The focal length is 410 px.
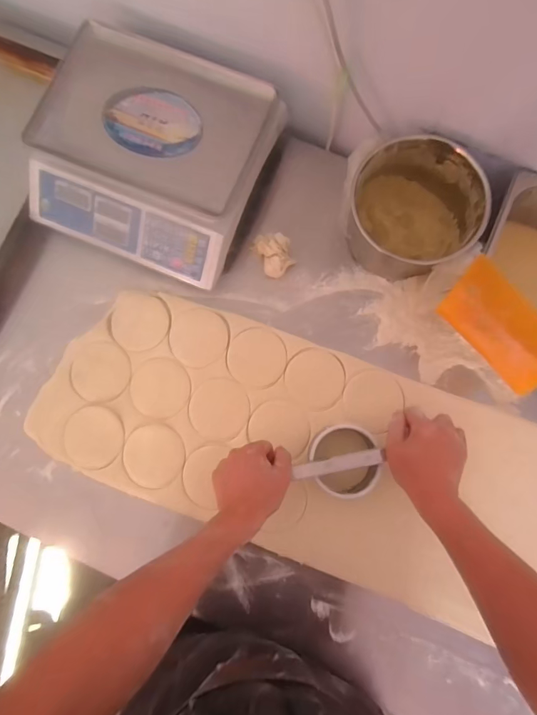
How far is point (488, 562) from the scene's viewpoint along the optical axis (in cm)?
43.1

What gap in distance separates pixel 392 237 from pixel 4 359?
674 millimetres

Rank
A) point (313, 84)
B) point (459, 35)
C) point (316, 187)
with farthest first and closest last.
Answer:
point (316, 187) → point (313, 84) → point (459, 35)

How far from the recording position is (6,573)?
144.2 cm

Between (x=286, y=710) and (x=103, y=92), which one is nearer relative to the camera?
(x=286, y=710)

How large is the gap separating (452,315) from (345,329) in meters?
0.174

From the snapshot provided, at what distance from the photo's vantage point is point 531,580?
0.399 meters

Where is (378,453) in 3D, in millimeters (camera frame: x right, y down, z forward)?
(156, 136, 576)

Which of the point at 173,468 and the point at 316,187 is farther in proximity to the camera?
the point at 316,187

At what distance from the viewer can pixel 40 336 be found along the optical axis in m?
0.697

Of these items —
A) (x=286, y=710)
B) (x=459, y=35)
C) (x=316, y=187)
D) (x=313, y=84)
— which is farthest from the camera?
(x=316, y=187)

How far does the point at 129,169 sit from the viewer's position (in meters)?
0.612

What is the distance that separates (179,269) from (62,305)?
21.9cm

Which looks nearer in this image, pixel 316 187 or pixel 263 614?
pixel 263 614

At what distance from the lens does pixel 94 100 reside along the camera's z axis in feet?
2.027

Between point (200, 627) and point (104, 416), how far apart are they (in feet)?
1.227

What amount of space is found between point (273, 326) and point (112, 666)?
0.485 metres

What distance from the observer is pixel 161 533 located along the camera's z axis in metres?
0.632

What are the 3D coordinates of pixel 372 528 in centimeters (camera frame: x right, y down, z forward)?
(16.6, 27.3, 64.8)

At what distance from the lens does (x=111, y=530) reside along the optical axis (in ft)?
2.055

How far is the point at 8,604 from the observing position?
1.445 m

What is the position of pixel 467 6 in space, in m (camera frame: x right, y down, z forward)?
(0.277, -0.489, 0.565)

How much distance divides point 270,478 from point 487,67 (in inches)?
25.73
